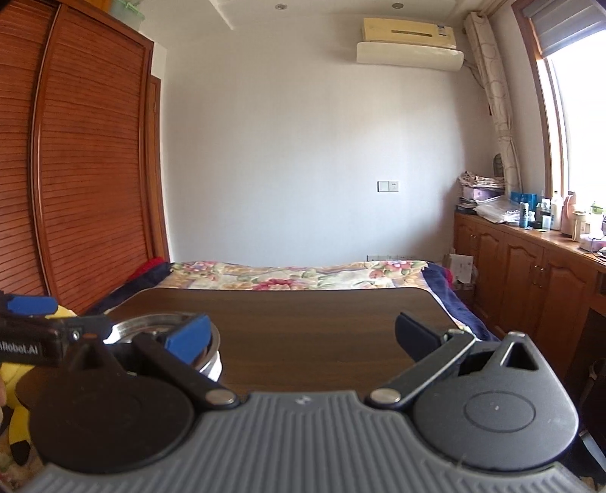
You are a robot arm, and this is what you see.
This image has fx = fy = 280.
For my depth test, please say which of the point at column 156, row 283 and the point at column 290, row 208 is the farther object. My answer is the point at column 290, row 208.
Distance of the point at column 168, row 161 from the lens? Close to 2.21m.
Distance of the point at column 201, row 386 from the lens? Roughly 0.06m from the viewpoint.
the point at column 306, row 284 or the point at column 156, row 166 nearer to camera The point at column 306, row 284 sits closer.
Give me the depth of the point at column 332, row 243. Close to 2.26m.
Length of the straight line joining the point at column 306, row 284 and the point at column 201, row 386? roughly 1.28m
